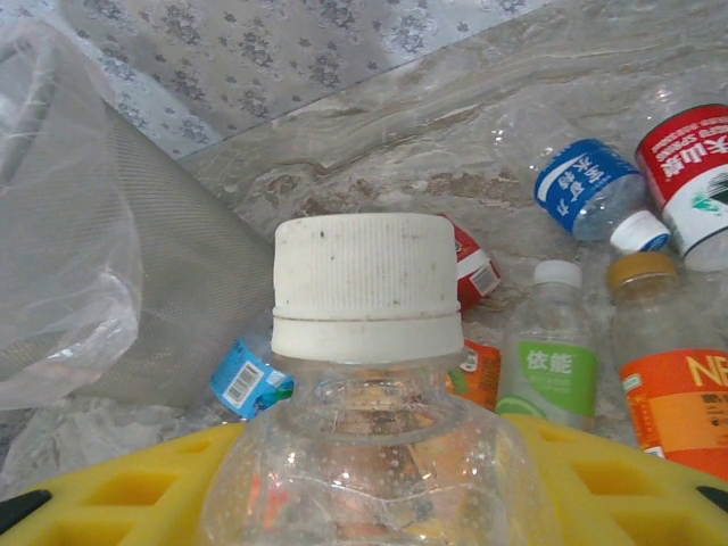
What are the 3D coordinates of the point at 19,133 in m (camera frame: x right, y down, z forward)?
(-0.190, -0.077, 0.242)

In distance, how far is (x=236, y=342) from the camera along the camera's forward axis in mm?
389

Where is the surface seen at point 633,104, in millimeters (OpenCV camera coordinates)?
(232, -147, 381)

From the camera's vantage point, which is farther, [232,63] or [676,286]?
[232,63]

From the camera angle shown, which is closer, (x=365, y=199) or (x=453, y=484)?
(x=453, y=484)

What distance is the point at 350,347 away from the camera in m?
0.07

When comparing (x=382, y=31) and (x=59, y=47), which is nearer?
(x=59, y=47)

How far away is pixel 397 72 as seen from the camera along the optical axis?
54.7 centimetres

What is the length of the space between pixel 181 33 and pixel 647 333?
1.849ft

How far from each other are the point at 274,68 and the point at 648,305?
49.2cm

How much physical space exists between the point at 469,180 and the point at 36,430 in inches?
25.35

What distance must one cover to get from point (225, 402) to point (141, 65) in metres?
0.45

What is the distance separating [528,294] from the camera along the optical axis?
1.167 ft

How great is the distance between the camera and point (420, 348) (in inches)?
2.96

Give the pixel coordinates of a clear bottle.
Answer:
[366,375]

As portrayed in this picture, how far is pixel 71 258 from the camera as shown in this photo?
265mm

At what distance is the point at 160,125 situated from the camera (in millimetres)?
649

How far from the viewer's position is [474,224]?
406 mm
